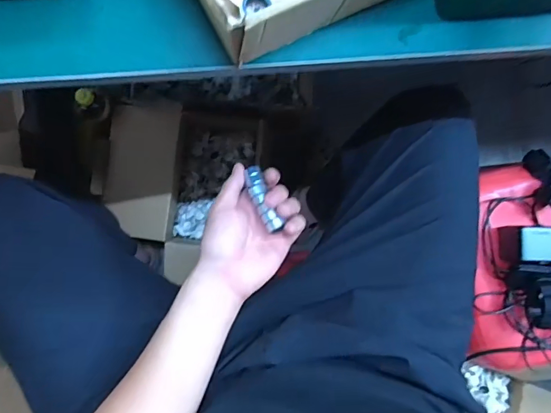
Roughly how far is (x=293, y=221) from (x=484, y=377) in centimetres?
83.4

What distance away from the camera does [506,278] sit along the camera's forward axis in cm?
63.4

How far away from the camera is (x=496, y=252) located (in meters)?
0.619

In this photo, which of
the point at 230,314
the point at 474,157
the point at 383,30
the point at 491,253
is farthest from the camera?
the point at 491,253

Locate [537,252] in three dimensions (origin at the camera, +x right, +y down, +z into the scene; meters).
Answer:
(0.357, 0.063, 0.591)

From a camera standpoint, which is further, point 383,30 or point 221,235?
point 221,235

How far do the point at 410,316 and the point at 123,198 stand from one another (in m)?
0.636

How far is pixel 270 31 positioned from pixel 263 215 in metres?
0.208

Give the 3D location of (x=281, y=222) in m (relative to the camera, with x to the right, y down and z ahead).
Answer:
(0.005, 0.017, 0.439)

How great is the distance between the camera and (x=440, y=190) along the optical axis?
501 millimetres

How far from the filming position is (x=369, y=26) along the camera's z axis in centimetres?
34.7

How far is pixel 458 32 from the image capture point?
14.15 inches

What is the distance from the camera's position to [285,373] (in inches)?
16.42

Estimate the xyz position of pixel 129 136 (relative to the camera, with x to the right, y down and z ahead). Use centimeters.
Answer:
(-30.6, -14.7, 87.4)

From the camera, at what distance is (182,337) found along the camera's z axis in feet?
1.294

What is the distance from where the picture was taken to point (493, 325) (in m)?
0.630

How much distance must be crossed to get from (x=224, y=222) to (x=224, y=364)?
0.150 m

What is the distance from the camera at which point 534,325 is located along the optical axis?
61.3 centimetres

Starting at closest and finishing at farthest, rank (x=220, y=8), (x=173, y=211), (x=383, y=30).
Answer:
1. (x=220, y=8)
2. (x=383, y=30)
3. (x=173, y=211)

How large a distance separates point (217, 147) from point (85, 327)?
57.2cm

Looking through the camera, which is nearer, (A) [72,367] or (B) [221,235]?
(B) [221,235]

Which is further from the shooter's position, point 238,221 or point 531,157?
point 531,157

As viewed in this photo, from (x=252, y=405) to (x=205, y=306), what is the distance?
9.7 centimetres
